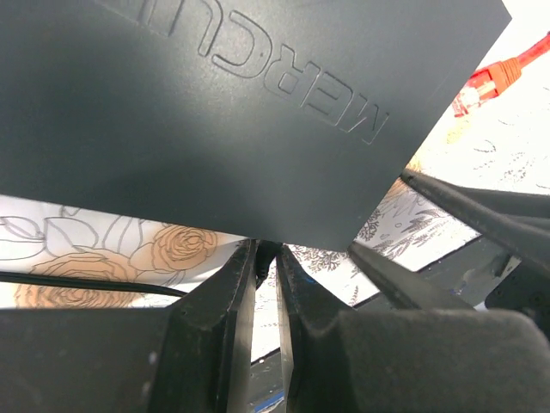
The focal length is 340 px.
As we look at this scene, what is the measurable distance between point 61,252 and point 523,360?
4.80 inches

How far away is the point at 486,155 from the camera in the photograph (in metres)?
0.198

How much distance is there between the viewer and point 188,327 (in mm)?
41

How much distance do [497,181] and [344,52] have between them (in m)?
0.193

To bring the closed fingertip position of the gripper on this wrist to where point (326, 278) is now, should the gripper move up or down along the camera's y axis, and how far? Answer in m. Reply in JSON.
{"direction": "down", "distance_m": 0.022}

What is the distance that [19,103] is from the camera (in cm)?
6.6

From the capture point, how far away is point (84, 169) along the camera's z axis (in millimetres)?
79

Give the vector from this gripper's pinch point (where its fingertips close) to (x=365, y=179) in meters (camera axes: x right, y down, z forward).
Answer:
(0.035, -0.029, -0.031)

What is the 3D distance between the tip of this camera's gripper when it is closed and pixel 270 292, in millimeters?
38

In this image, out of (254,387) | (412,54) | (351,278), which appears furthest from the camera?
(254,387)

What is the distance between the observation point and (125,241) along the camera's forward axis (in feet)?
0.392

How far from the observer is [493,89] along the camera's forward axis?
15.8 centimetres

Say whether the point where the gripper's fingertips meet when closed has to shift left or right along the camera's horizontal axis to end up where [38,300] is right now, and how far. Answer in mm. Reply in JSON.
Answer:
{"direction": "left", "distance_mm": 80}

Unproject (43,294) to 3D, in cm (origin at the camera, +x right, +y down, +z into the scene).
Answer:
(-7.9, 3.0, 11.7)

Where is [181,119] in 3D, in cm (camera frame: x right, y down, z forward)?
(-2.1, -2.2, 8.0)

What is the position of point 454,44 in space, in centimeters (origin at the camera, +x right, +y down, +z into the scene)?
(5.5, -4.9, 9.9)

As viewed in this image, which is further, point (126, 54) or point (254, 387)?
point (254, 387)

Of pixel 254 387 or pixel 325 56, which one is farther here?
pixel 254 387

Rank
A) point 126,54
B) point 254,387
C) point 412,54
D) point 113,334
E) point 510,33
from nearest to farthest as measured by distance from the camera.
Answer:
point 113,334, point 126,54, point 412,54, point 510,33, point 254,387

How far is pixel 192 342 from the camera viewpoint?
0.144 feet

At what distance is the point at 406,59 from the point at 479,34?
27 millimetres

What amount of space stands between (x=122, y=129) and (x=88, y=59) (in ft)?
0.052

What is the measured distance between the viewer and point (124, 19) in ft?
0.211

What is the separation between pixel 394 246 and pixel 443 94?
11.9 centimetres

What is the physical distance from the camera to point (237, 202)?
0.336ft

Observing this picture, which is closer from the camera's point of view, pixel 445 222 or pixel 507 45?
pixel 507 45
